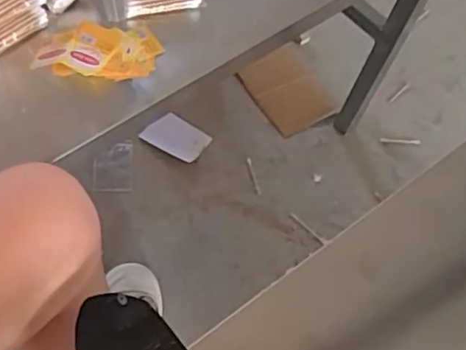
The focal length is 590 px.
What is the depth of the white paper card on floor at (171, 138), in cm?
103.3
